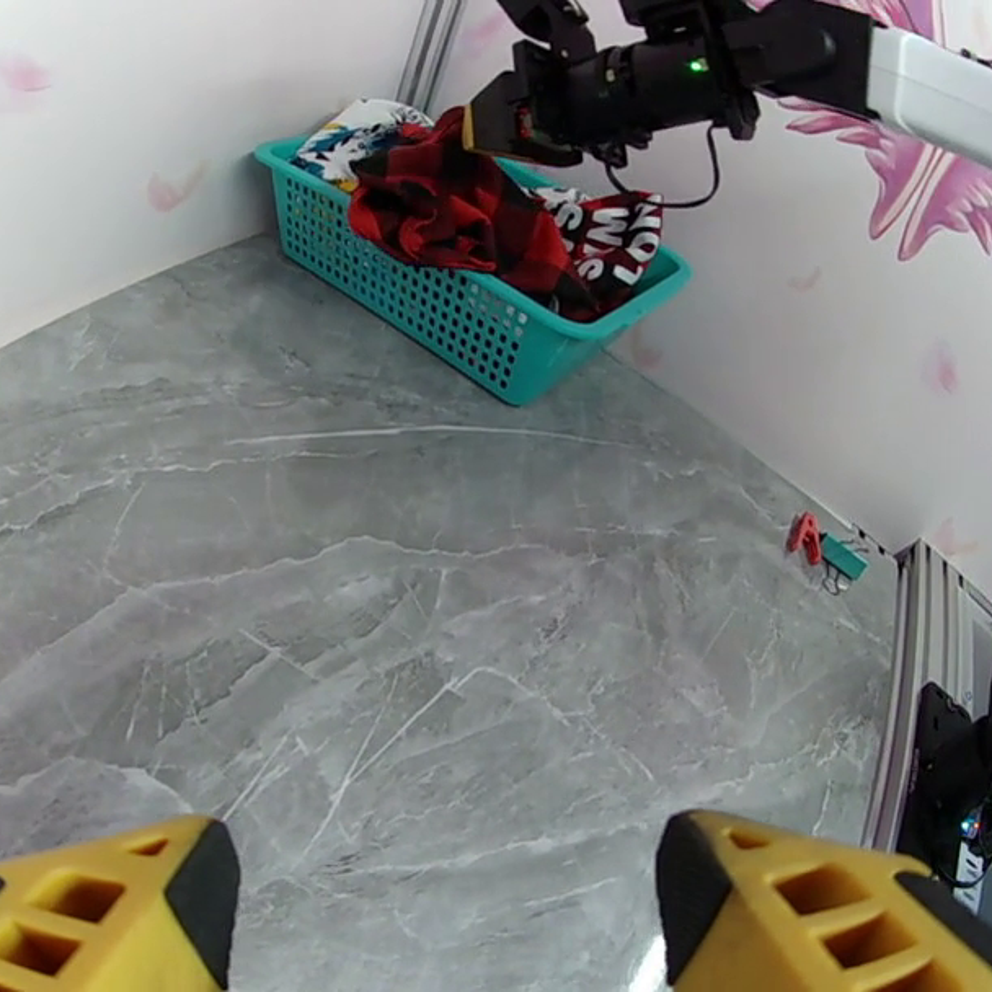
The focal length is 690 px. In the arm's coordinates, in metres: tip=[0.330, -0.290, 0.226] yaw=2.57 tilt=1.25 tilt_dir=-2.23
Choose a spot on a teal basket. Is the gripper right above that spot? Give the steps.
Teal basket: at (469, 318)
Going straight down, the gripper lands at: (318, 961)
Error right in the picture ≈ 0.056 m
Error up in the picture ≈ 0.416 m
Picture right, in the arm's axes = (cos(yaw), sin(yaw)) = (cos(2.57), sin(2.57)) = (-0.841, 0.541)
Picture up, in the arm's axes = (-sin(yaw), cos(yaw)) = (-0.541, -0.841)
Move = error right × picture right + error up × picture up = 0.056 × (-0.841, 0.541) + 0.416 × (-0.541, -0.841) = (-0.272, -0.320) m
Goal = tip + move = (0.330, -0.290) + (-0.272, -0.320) = (0.058, -0.610) m
Distance to move = √((-0.272)² + (-0.320)²) = 0.420 m
Lined up (within 0.02 m)? 0.420 ≥ 0.02, so no
